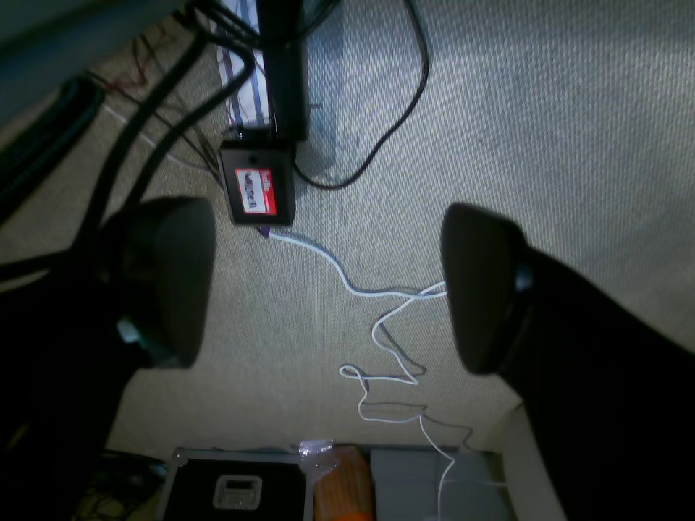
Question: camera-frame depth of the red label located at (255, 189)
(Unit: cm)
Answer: The depth is 50.6cm.

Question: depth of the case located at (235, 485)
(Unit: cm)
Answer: The depth is 109.0cm.

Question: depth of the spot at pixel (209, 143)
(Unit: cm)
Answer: The depth is 50.9cm.

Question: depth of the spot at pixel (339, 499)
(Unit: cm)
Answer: The depth is 106.0cm.

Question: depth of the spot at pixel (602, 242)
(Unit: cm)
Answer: The depth is 61.3cm.

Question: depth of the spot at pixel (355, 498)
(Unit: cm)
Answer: The depth is 106.0cm.

